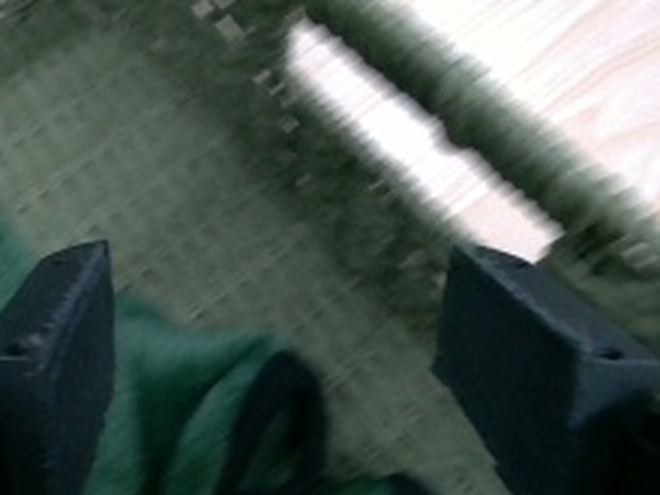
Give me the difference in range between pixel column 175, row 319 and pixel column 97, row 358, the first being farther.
approx. 13.4 centimetres
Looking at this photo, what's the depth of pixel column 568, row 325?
approx. 8.0 centimetres
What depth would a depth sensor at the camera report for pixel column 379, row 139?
approx. 26.2 centimetres
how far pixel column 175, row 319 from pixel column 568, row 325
approx. 16.5 centimetres
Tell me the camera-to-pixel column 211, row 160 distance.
approx. 25.0 centimetres
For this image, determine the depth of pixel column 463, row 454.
approx. 21.5 centimetres
